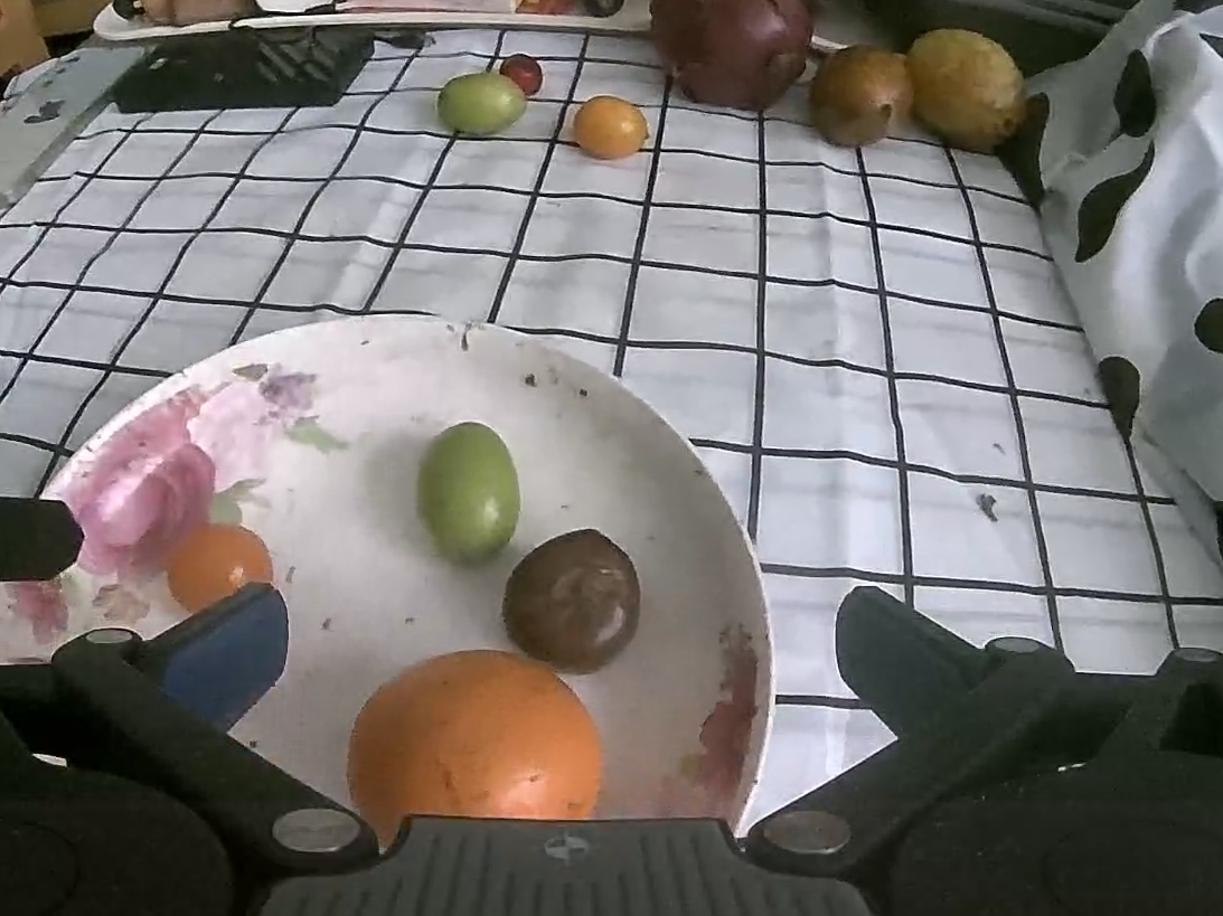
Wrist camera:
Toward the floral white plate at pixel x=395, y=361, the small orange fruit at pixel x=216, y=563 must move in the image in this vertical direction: up.
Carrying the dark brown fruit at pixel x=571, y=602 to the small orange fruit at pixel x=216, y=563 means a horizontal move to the left in the frame.
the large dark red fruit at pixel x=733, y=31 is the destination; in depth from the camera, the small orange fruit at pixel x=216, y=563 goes farther
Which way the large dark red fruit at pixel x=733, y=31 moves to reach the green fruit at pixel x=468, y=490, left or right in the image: left.
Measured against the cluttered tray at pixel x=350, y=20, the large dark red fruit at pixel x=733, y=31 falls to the right in the image.
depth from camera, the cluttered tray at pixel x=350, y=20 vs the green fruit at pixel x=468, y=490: farther
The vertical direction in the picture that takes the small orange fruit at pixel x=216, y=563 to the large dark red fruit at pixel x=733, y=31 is up.
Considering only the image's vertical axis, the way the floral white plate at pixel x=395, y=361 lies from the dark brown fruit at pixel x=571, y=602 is up.
